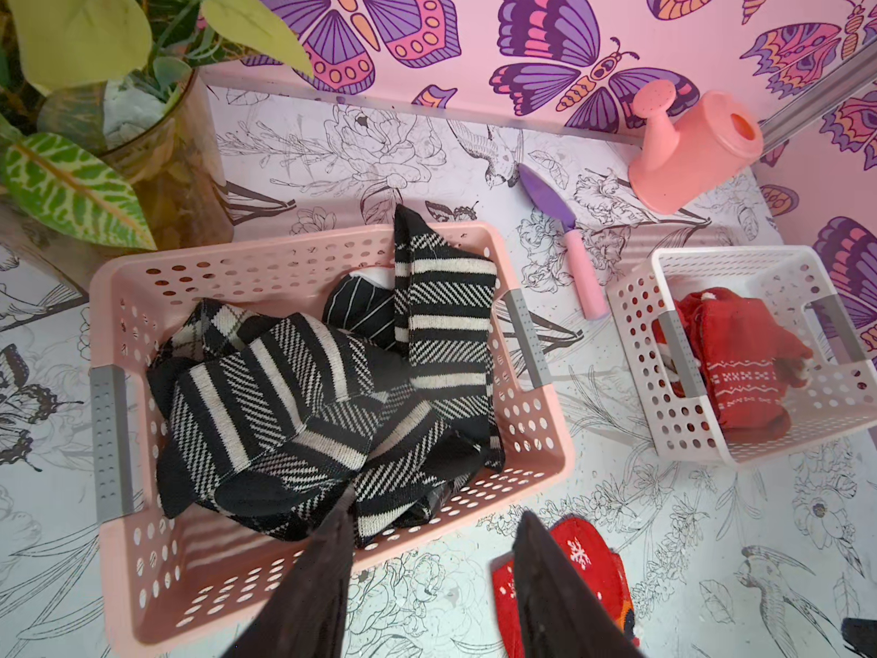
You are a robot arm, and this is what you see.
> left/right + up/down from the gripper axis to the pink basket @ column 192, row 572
16.7 cm to the left, 17.0 cm down
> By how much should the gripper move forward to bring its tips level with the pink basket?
9.1 cm
